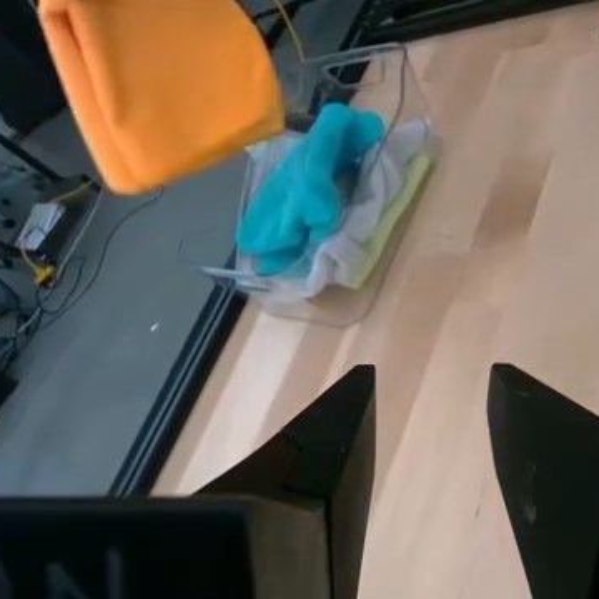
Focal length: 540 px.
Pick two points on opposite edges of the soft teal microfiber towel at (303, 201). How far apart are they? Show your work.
Actual span: about 17.4 cm
Opposite edges: (256, 263), (372, 113)
Apparent span = sqrt((372 - 256)^2 + (263 - 113)^2) = 190 px
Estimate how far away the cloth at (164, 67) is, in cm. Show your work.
Actual span: about 14.3 cm
Opposite edges: (72, 104), (257, 31)
Apparent span = sqrt((257 - 72)^2 + (104 - 31)^2) = 199 px
Distance from the camera = focal length * actual span / apparent span = 540 * 14.3 / 199 = 38.8 cm
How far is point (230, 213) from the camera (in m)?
2.381
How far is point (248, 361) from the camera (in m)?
0.534
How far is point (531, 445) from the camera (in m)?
0.081
